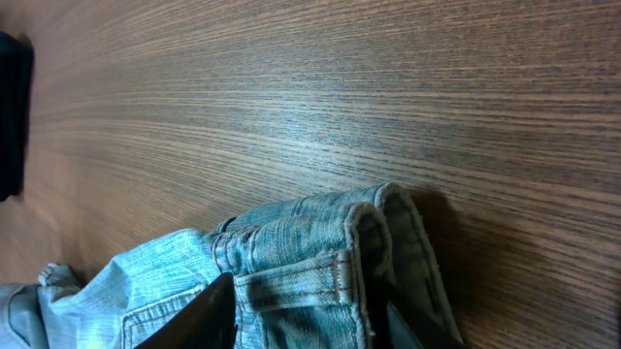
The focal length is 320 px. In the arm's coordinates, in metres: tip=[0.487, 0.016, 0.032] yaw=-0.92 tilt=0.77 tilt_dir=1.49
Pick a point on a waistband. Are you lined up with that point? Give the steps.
Waistband: pixel (320, 241)
Where the gripper would land, going straight down: (306, 289)
Gap right in the picture ≈ 0.010 m
Gap up in the picture ≈ 0.016 m
Picture right, in the arm's axes = (cos(yaw), sin(yaw)) = (cos(-0.92), sin(-0.92)) = (0.606, -0.796)
Picture up, in the arm's axes = (-sin(yaw), cos(yaw)) = (0.796, 0.606)
Move = gap right × picture right + gap up × picture up = 0.010 × (0.606, -0.796) + 0.016 × (0.796, 0.606) = (0.019, 0.002) m
Goal = tip + move = (0.487, 0.016) + (0.019, 0.002) = (0.506, 0.018) m
Distance to move = √(0.019² + 0.002²) = 0.019 m
Lined up (within 0.02 m)? 0.019 < 0.02, so yes
